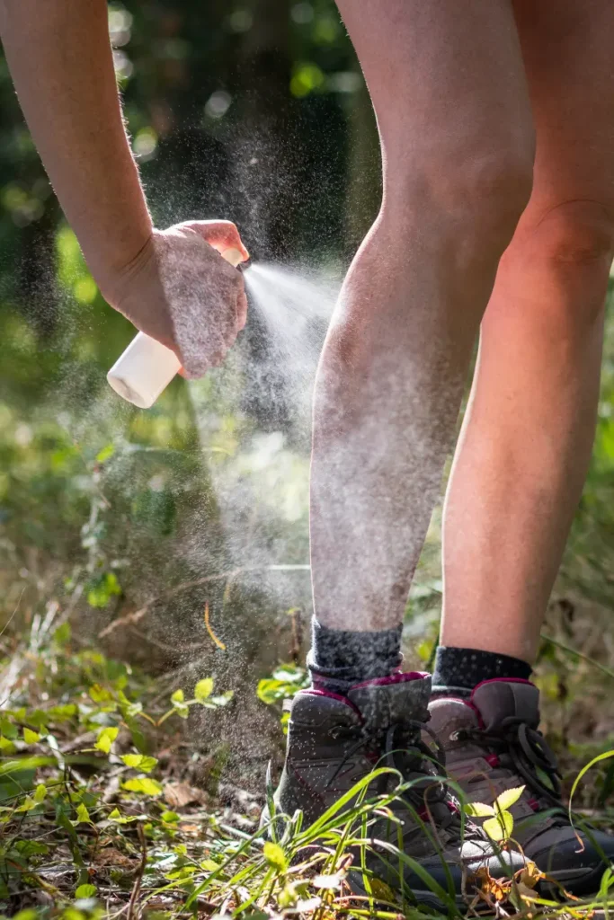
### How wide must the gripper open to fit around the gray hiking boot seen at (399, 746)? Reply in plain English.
The gray hiking boot seen at (399, 746): about 0.11 m.

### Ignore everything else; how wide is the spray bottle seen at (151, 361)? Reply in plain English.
It measures about 0.05 m.

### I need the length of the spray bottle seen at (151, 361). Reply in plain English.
It measures roughly 0.16 m.

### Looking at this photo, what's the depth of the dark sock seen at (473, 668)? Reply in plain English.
Looks like 1.27 m.

